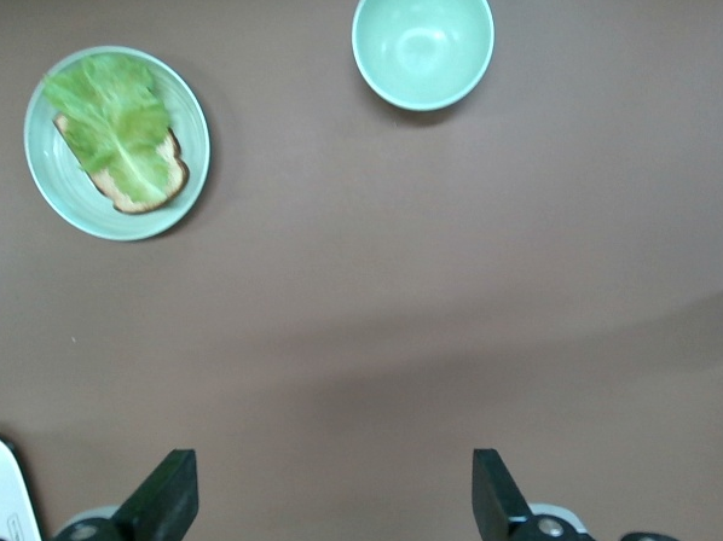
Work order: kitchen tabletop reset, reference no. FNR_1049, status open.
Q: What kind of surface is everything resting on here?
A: Everything rests on a plain, smooth, brownish-grey surface.
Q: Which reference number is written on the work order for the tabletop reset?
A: The work order's reference number is FNR_1049.
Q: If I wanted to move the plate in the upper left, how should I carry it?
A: Hold it by the rim and keep it level so the food on it doesn't slide off.
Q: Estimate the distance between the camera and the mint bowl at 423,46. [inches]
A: 19.3
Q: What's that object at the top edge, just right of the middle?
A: An empty mint-green bowl
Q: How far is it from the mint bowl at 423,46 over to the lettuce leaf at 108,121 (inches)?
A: 13.3
